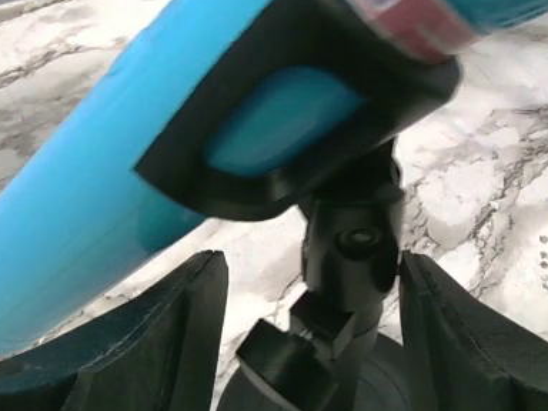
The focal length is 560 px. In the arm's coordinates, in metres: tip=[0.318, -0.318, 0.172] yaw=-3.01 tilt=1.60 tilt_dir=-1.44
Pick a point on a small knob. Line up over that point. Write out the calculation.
Small knob: pixel (280, 361)
Where the gripper would land: (311, 267)
Offset right in the picture ≈ -0.007 m
Offset up in the picture ≈ -0.020 m
Picture right, in the arm's axes = (cos(yaw), sin(yaw)) = (cos(-3.01), sin(-3.01)) = (-0.991, -0.131)
Picture up, in the arm's axes = (-sin(yaw), cos(yaw)) = (0.131, -0.991)
Move = offset right × picture right + offset up × picture up = -0.007 × (-0.991, -0.131) + (-0.020) × (0.131, -0.991) = (0.004, 0.021) m
Goal = tip + move = (0.318, -0.318) + (0.004, 0.021) = (0.322, -0.297) m
Length of the move = √(0.004² + 0.021²) = 0.021 m
Lined up before moving (within 0.02 m)? 0.021 ≥ 0.02, so no
